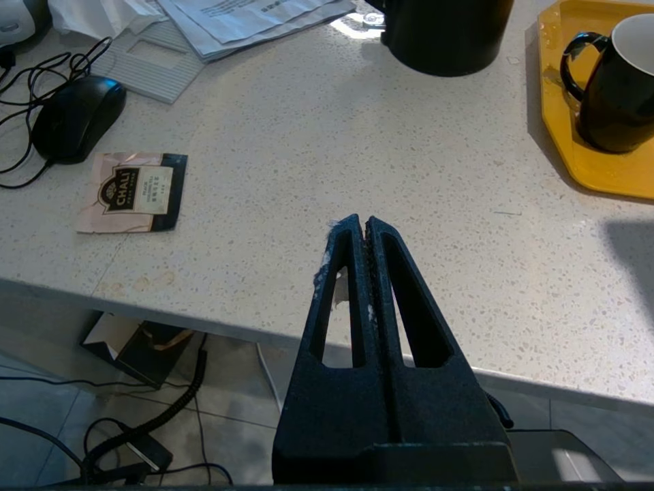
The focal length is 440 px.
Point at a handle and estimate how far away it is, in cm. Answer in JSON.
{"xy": [586, 38], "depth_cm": 40.1}
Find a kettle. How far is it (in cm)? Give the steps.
Pixel: (444, 33)
Endpoints: (381, 38), (501, 38)
Span in the image = 501 - 381 = 120 px
Physical span ≈ 13.6 cm
Distance = focal length * physical span / span in the image = 440 * 13.6 / 120 = 49.9 cm
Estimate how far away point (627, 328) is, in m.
0.345
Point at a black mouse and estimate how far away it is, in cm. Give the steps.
Pixel: (80, 111)
Endpoints: (50, 96), (101, 135)
Span in the image = sqrt((101 - 50)^2 + (135 - 96)^2) = 64 px
Physical span ≈ 7.1 cm
Distance = focal length * physical span / span in the image = 440 * 7.1 / 64 = 48.8 cm
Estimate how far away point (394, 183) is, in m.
0.426
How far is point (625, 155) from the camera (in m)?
0.432
